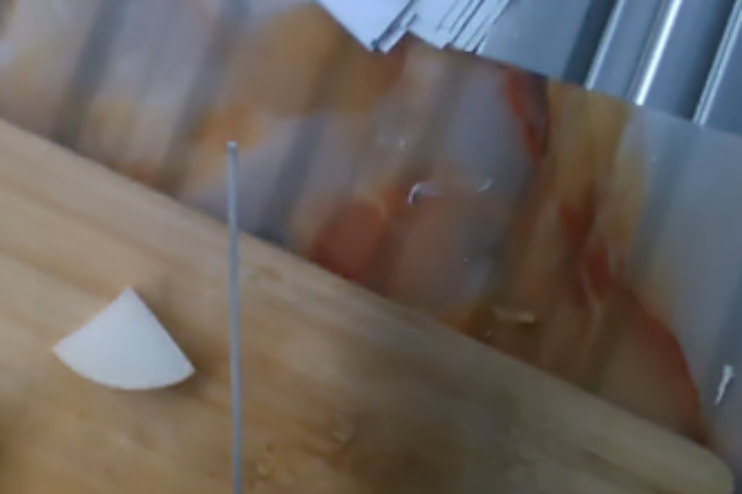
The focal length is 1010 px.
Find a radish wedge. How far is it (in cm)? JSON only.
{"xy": [124, 354], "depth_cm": 32.4}
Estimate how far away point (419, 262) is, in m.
0.35
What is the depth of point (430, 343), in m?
0.33
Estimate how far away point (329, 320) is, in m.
0.33
